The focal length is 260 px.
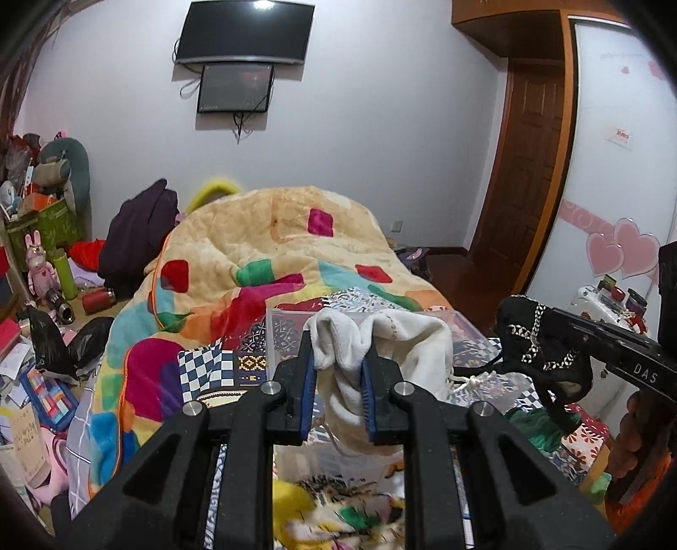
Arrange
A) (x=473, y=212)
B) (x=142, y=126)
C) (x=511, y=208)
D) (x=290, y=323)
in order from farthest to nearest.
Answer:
1. (x=473, y=212)
2. (x=511, y=208)
3. (x=142, y=126)
4. (x=290, y=323)

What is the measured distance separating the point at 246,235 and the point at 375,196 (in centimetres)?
127.4

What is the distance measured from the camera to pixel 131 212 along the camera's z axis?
0.638m

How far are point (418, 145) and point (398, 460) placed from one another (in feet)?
6.321

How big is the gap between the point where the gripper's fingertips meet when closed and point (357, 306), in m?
0.287

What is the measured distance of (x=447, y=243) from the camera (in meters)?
2.277

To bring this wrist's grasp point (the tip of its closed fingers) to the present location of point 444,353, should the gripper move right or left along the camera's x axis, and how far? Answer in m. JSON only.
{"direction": "right", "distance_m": 0.051}

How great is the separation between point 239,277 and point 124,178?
4.177ft

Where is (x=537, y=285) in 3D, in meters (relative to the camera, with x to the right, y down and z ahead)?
(1.075, 0.066, 1.114)

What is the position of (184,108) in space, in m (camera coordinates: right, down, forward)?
(-0.865, -0.918, 1.041)

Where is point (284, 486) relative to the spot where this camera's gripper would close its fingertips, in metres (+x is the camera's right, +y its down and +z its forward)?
(-0.037, 0.113, 0.001)

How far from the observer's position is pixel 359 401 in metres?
0.099

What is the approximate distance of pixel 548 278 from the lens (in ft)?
3.407

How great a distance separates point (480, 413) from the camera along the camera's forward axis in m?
0.062

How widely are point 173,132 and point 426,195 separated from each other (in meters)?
1.845

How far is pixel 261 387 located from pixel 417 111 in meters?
1.961

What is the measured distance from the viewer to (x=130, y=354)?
13.60 inches

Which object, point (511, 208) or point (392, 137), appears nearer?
point (392, 137)

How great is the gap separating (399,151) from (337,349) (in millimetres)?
1838

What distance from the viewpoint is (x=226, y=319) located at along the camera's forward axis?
1.542 ft

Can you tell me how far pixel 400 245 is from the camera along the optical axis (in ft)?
5.586

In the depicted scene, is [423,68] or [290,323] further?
[423,68]

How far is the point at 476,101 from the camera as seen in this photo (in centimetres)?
160.8

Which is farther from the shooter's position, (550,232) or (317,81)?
(317,81)

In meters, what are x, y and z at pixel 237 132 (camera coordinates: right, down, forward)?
(-0.579, -0.803, 1.244)

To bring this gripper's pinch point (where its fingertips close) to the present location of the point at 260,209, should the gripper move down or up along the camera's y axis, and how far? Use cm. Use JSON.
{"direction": "up", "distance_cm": 22.4}

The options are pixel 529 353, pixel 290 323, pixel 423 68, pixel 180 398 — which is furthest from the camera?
pixel 423 68
